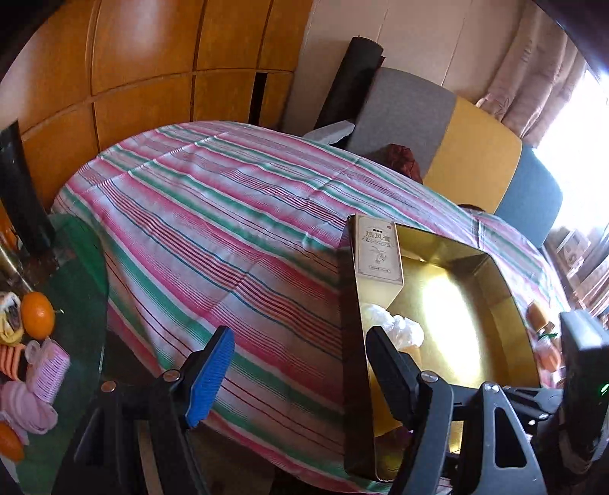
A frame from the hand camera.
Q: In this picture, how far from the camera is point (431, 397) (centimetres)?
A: 6.1 centimetres.
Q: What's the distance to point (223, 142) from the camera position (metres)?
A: 0.477 metres.
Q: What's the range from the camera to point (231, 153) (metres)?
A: 0.443 metres.
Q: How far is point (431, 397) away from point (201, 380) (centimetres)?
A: 8.2 centimetres.
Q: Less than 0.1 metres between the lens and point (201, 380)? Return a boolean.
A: True
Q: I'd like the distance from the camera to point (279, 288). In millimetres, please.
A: 247 millimetres.
